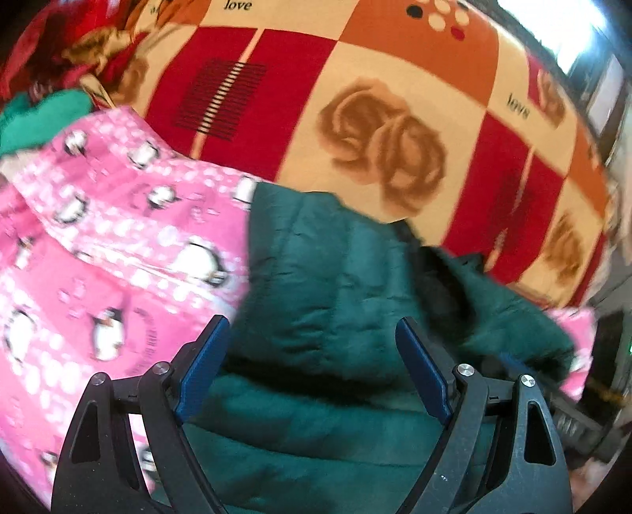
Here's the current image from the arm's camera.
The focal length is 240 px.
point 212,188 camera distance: 26.2 centimeters
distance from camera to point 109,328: 13.3 centimeters
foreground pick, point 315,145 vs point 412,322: Point 412,322
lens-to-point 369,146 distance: 30.6 centimeters
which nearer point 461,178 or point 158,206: Point 158,206
